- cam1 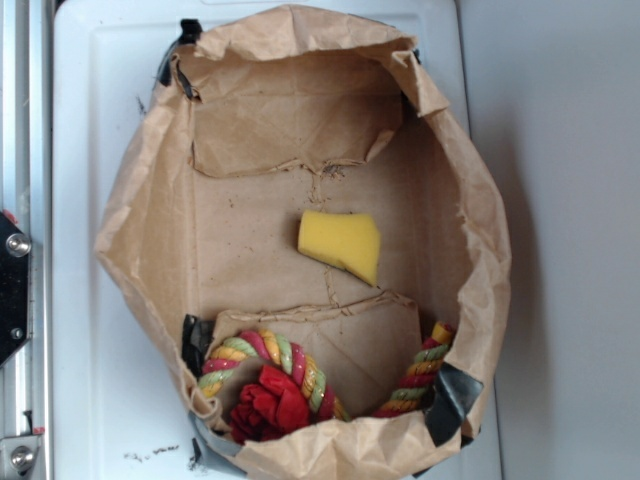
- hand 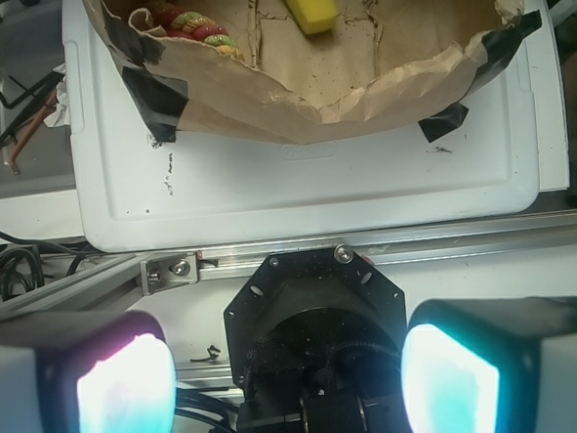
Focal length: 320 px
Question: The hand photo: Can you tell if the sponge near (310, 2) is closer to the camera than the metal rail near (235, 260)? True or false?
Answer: true

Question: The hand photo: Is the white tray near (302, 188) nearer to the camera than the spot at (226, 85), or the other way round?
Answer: spot at (226, 85)

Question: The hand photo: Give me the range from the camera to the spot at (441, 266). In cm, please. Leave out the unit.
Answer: 30

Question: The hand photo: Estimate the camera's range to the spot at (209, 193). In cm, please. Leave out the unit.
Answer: 30

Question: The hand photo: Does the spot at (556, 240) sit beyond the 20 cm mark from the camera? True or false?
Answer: true

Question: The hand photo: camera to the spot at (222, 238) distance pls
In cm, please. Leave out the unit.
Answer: 30

